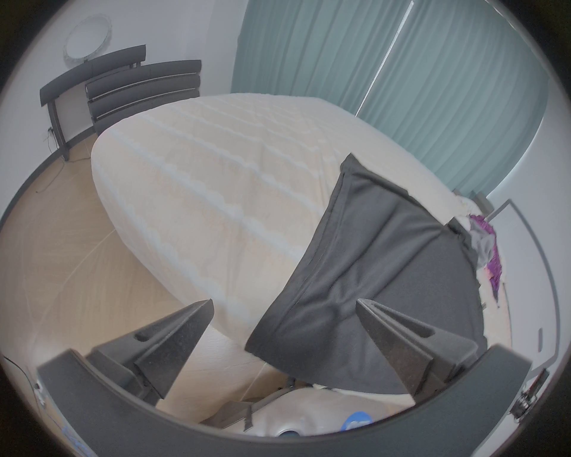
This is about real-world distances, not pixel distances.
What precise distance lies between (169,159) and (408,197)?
492 millimetres

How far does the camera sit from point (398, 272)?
174mm

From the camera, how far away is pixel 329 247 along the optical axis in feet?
0.517

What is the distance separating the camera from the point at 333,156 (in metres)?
0.308

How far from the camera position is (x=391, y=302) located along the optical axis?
0.484ft

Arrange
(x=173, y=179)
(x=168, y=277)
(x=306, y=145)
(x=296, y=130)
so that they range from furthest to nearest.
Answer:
(x=296, y=130) > (x=306, y=145) > (x=173, y=179) > (x=168, y=277)

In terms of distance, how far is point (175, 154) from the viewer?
18.5 centimetres

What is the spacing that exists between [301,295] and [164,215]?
0.162 m

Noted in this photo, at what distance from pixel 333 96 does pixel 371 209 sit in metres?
1.618

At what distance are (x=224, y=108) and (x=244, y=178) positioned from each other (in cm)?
31.1

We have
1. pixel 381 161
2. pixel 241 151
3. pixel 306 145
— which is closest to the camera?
pixel 241 151

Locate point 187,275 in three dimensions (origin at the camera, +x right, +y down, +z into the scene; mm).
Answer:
(-90, 44, 124)

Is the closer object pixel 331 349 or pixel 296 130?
pixel 331 349

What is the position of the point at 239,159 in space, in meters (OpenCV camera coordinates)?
(-0.068, -0.103, 0.213)

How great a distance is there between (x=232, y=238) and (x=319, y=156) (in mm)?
240

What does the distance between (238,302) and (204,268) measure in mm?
43

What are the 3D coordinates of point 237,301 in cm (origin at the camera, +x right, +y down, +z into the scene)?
(-4.2, 6.4, 12.3)

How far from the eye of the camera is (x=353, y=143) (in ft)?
1.423

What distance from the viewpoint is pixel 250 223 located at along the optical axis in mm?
160

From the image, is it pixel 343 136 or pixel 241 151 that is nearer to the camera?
pixel 241 151

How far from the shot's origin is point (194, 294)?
12.4 centimetres

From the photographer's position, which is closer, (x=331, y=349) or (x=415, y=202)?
(x=331, y=349)

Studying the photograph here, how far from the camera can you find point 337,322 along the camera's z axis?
0.403 ft
